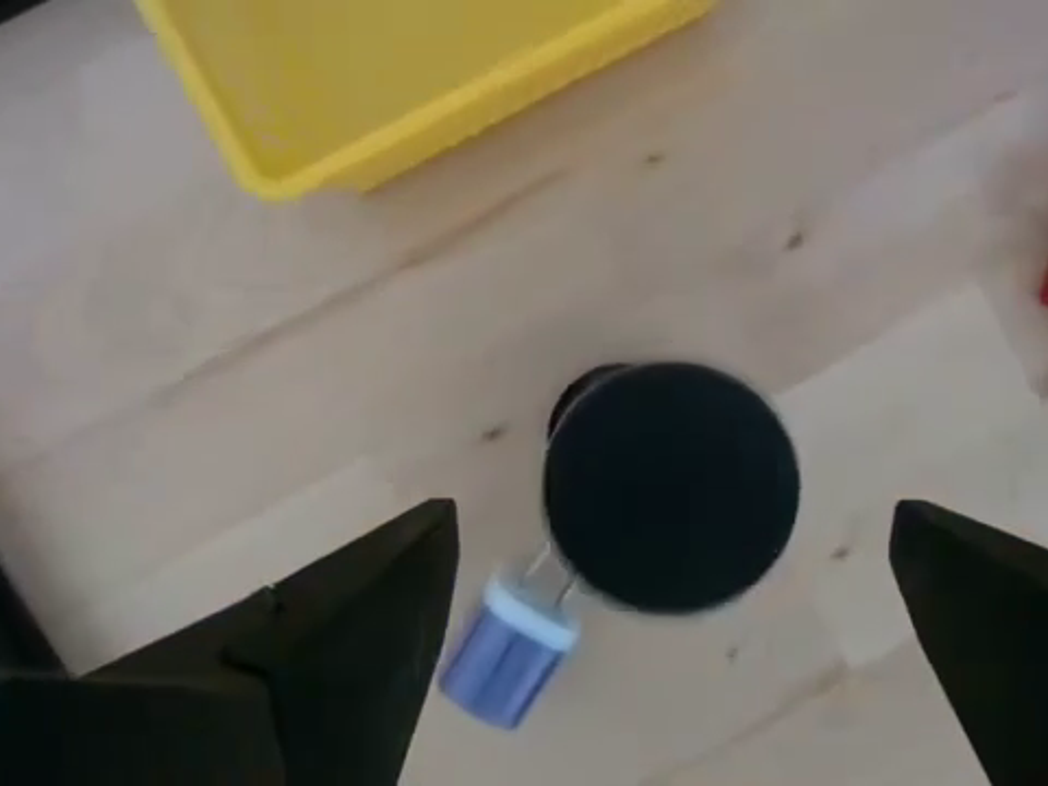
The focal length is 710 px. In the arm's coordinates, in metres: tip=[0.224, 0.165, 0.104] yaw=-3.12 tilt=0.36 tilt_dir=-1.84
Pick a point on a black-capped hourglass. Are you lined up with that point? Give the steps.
Black-capped hourglass: pixel (667, 485)
Going straight down, the gripper lands at: (664, 516)
Offset right in the image ≈ 0.001 m
Offset up in the image ≈ 0.005 m
Image right, in the arm's axes = (cos(yaw), sin(yaw)) = (cos(-3.12), sin(-3.12)) = (-1.000, -0.022)
Image up, in the arm's axes = (-sin(yaw), cos(yaw)) = (0.022, -1.000)
Move = offset right × image right + offset up × image up = 0.001 × (-1.000, -0.022) + 0.005 × (0.022, -1.000) = (-0.001, -0.005) m
Goal = tip + move = (0.224, 0.165) + (-0.001, -0.005) = (0.223, 0.160) m
Length of the move = √((-0.001)² + (-0.005)²) = 0.005 m
Lined up (within 0.02 m)? 0.005 < 0.02, so yes
